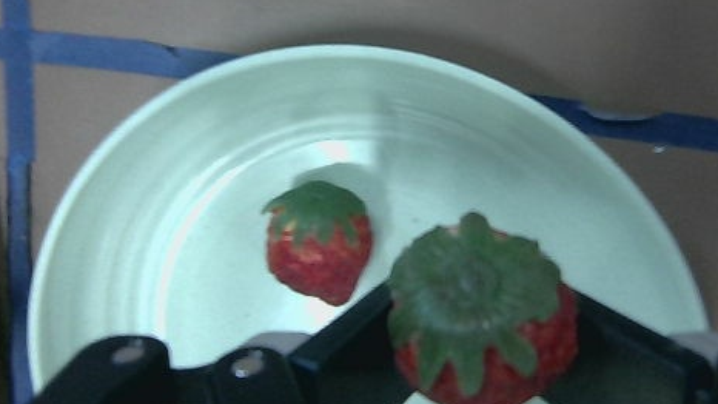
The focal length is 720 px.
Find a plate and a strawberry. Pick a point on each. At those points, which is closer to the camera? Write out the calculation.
Plate: at (153, 247), depth ≈ 21.8 cm
Strawberry: at (481, 318), depth ≈ 12.1 cm
Comparison: 12.1 < 21.8
Closer: strawberry
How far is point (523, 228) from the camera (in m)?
0.21
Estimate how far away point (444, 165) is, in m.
0.21
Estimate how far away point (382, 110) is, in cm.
20.0
